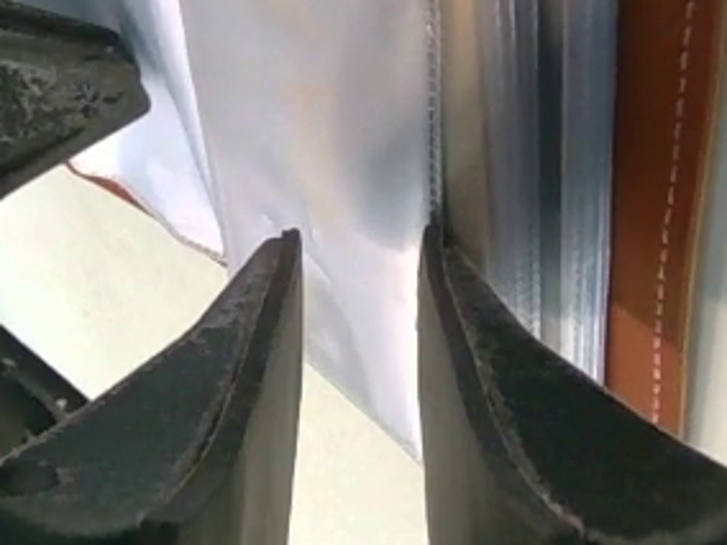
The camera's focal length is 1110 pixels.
Question: Depth-wise, pixel (590, 244) or pixel (659, 1): which comes first? Reply in plain English.
Answer: Pixel (659, 1).

Question: what is distance of pixel (533, 90) to the camera
Roughly is fine. Reply in plain English.
Answer: That's 5 in.

Question: Checking: how far is pixel (367, 377) from pixel (590, 244)? Roughly is fine. Reply in plain English.
Answer: Approximately 2 in.

